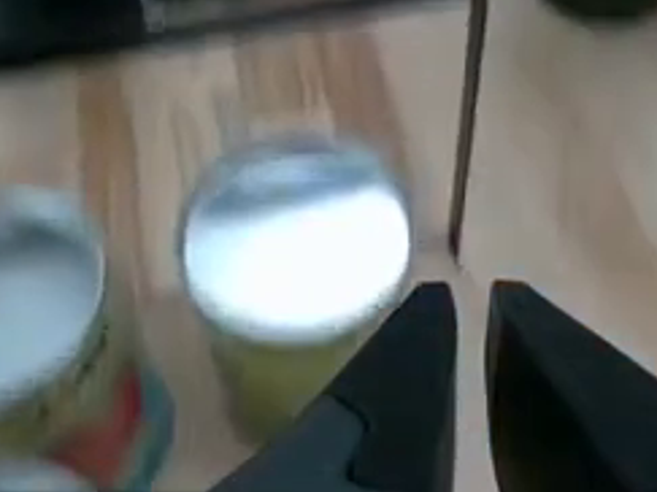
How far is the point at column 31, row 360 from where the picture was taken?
Approximately 0.230 meters.
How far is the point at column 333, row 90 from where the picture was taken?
Approximately 0.468 meters.
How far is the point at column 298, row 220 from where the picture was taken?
Approximately 0.250 meters.
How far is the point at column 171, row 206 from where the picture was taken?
Approximately 0.430 meters.
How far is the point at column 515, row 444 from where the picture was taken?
Approximately 0.092 meters.
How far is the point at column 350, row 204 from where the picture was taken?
Approximately 0.250 meters.
